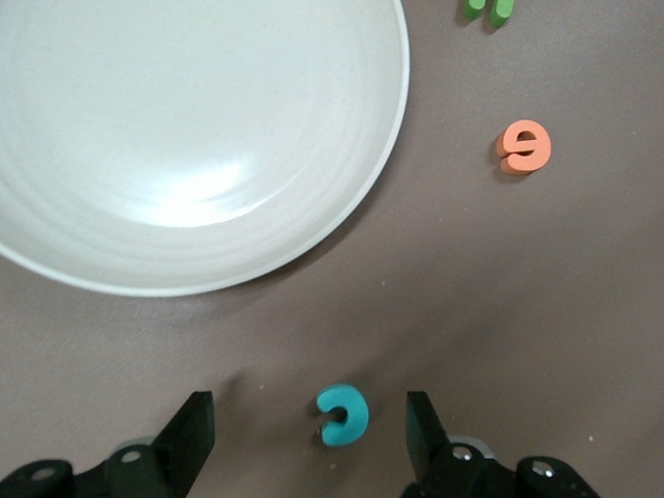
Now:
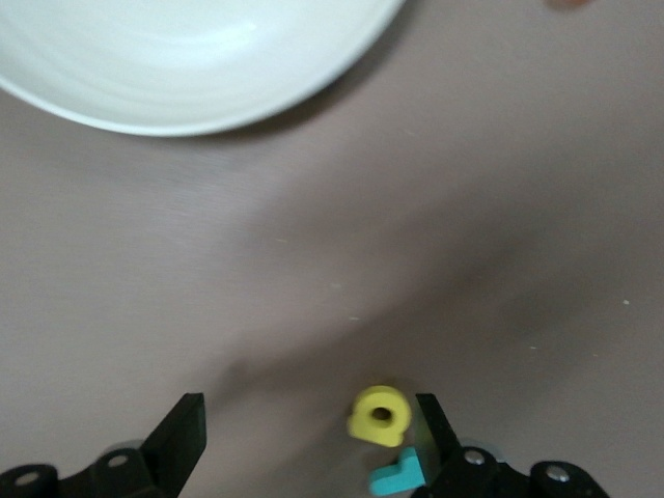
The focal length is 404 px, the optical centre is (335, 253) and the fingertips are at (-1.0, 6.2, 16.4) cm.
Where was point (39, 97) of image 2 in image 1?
[44, 263]
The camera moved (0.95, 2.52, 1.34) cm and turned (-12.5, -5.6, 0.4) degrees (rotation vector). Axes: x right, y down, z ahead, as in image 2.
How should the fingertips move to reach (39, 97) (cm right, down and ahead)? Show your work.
Same point in image 1: (44, 263)
Lens distortion: small
With the camera's turn undone = (44, 263) rotated by (12.5, 5.6, -0.4) degrees = (96, 178)
Disparity in y = 178 - 97 = 81 px
Pixels from centre = 178 - 253 = -75 px
Depth = (focal length × move down - pixels from centre × move ahead) / disparity = (404 × 2.52 - (-75) × 1.34) / 81 = (1018.08 - (-100.5)) / 81 = 1118.58 / 81 = 13.8 cm
Right of the camera = (x - centre x) × depth / focal length = (39 - 335) × 13.8 / 404 = -10.1 cm
Down from the camera = (y - centre y) × depth / focal length = (97 - 253) × 13.8 / 404 = -5.3 cm
From the fingertips = (right, down, depth) - fingertips = (-10.1, -5.3, 13.8) - (-1.0, 6.2, 16.4) = (-9.1, -11.5, -2.6) cm
Between the fingers? no
